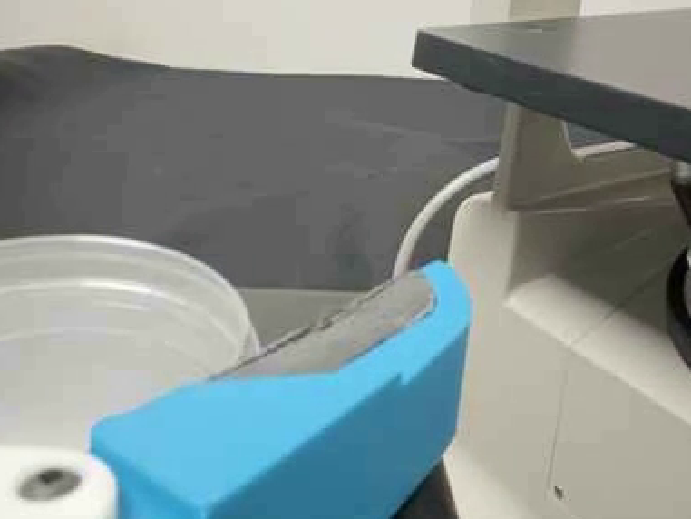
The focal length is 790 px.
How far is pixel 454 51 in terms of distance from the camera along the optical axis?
225 mm

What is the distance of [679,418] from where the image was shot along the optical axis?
231 mm

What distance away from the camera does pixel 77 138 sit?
66.8cm

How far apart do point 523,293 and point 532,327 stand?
0.045 ft

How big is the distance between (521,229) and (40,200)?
39.9cm

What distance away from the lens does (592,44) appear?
0.739 ft

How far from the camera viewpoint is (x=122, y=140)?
0.677 metres

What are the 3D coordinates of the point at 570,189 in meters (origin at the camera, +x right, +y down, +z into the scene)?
(0.082, -0.026, 0.288)

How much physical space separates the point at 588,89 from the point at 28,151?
552 mm

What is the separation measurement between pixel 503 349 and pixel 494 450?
0.143 feet

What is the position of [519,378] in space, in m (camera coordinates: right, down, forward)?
(0.062, 0.042, 0.288)

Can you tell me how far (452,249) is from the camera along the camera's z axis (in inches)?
12.08

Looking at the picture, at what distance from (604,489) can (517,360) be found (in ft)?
0.162

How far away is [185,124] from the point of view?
72.6cm

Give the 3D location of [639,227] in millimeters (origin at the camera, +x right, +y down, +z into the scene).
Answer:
(113, -13, 307)

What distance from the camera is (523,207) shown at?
11.02 inches

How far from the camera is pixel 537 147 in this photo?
0.898ft

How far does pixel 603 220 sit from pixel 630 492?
0.096 metres
